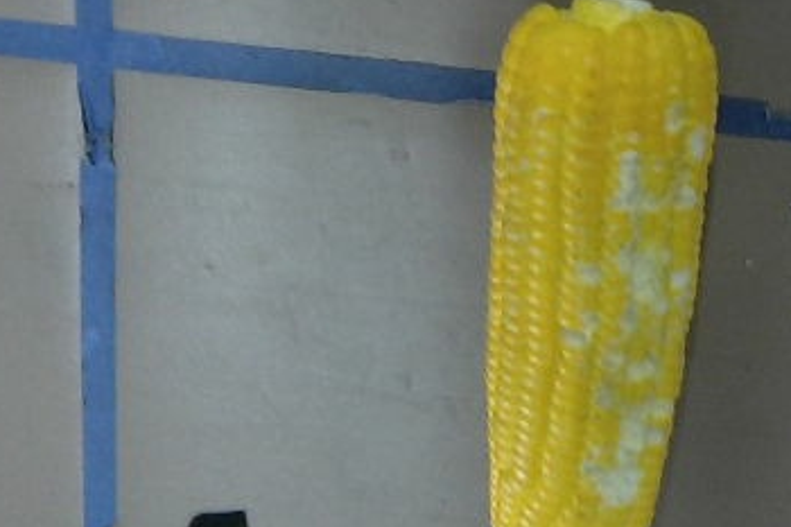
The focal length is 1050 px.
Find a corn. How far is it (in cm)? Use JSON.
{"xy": [606, 82], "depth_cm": 22.6}
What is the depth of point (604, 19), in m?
0.232
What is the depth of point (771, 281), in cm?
28.3
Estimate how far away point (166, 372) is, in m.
0.301
